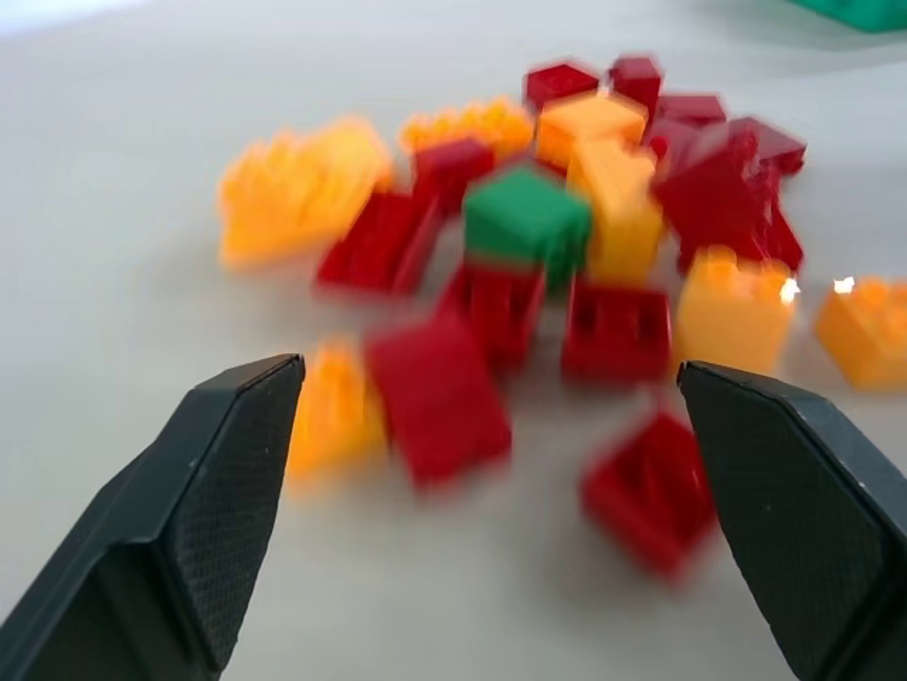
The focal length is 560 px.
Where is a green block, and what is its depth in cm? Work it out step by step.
Position in the image: (525, 219)
Edges: (468, 196), (585, 251)
Size in the image = sqrt((585 - 468)**2 + (251 - 196)**2) = 129 px
Real size ~ 4.7 cm
Distance from the camera = focal length * real size / size in the image = 560 * 4.7 / 129 = 20.4 cm
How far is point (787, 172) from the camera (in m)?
0.249
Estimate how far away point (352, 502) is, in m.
0.144
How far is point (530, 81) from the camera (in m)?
0.316
